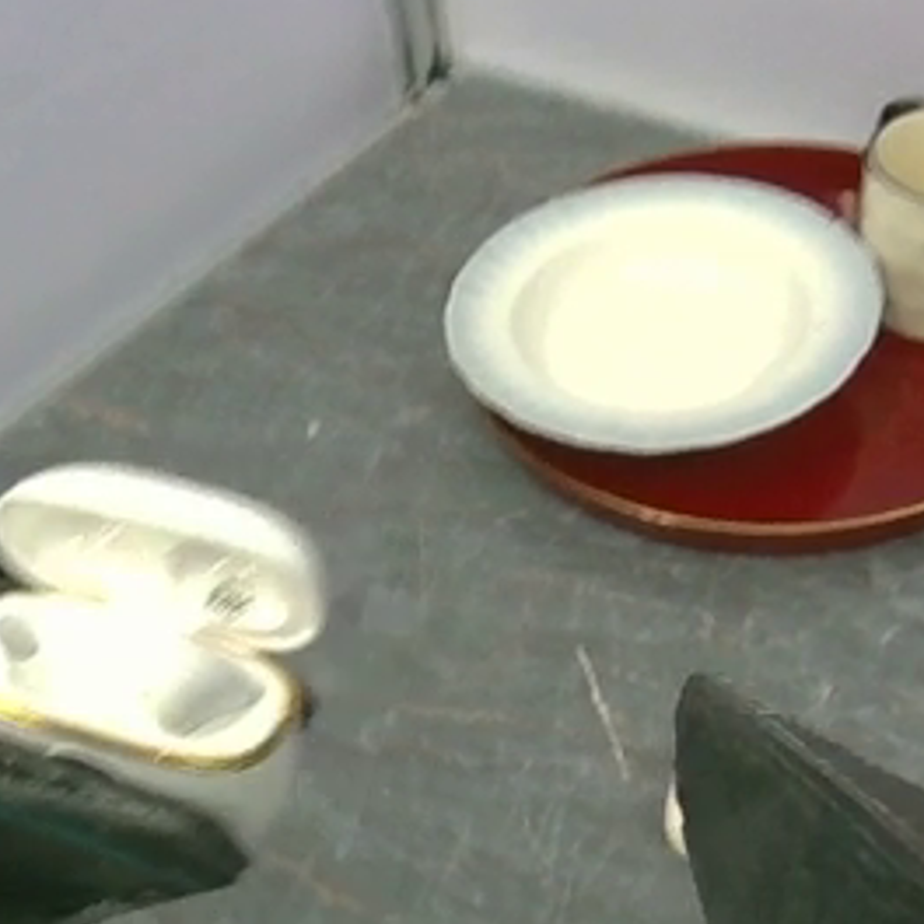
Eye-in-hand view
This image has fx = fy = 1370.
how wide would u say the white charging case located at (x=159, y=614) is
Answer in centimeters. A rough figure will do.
Approximately 5cm.
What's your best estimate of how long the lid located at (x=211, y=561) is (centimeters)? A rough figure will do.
I'd put the lid located at (x=211, y=561) at 5cm.
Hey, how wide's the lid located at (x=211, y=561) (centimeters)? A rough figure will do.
2cm, roughly.
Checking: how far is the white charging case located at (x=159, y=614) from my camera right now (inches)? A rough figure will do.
I'd estimate 8in.
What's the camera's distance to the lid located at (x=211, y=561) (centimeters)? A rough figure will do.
Its depth is about 20cm.
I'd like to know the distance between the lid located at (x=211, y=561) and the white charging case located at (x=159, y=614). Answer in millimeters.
The distance is about 13mm.
